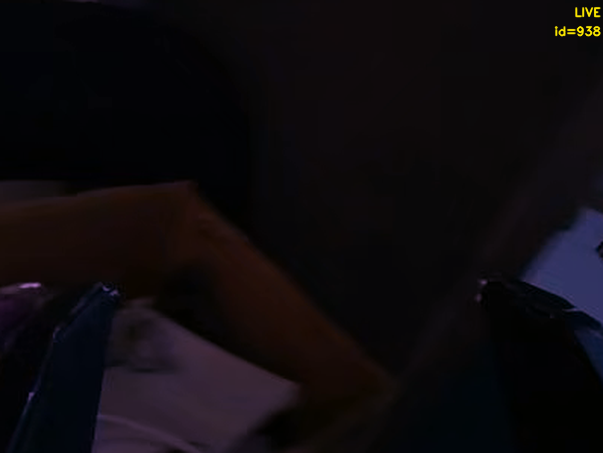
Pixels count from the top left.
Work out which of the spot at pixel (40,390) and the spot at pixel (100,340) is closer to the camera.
the spot at pixel (40,390)

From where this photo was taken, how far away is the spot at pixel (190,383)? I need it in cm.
about 45.4 cm

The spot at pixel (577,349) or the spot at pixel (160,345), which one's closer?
the spot at pixel (577,349)

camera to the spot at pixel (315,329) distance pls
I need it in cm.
about 47.7 cm

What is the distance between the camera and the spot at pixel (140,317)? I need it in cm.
about 49.5 cm

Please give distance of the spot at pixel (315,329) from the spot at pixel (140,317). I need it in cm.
about 14.3 cm

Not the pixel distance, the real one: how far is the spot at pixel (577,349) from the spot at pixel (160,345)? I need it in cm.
about 42.6 cm

